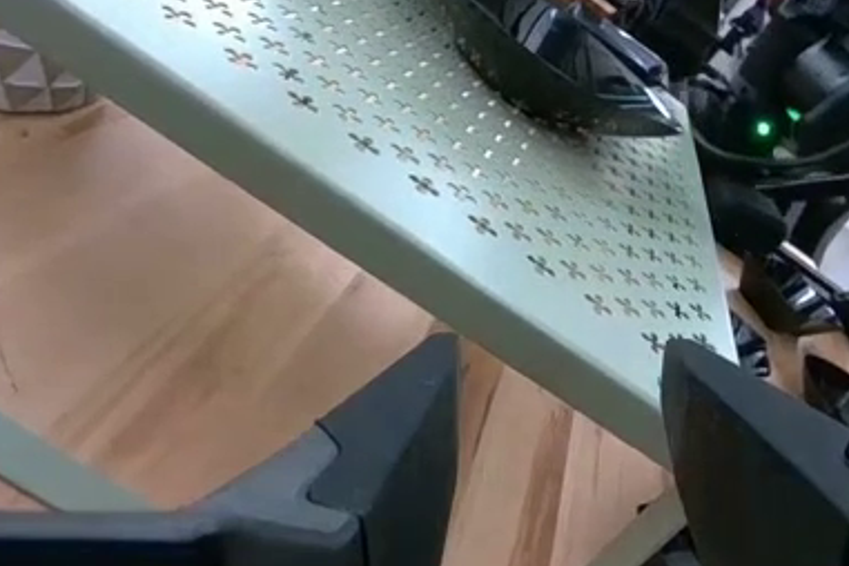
In the gripper frame, the vertical correction needed to align with the black plate located at x=538, y=76 is 30 mm up.
